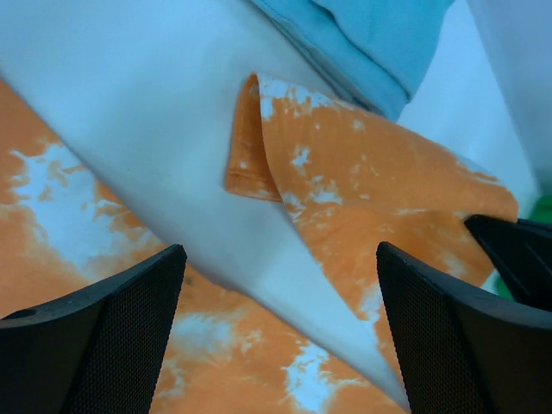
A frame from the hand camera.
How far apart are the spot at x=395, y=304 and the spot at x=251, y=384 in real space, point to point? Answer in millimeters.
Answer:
225 mm.
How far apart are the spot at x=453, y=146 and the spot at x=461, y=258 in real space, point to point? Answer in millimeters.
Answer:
225 mm.
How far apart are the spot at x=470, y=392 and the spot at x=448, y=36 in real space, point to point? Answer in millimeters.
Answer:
451 mm.
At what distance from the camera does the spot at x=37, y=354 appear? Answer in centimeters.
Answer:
6.1 cm.
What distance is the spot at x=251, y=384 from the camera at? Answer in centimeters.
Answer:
30.0 cm.
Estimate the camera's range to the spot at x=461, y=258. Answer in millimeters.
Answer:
275 mm.
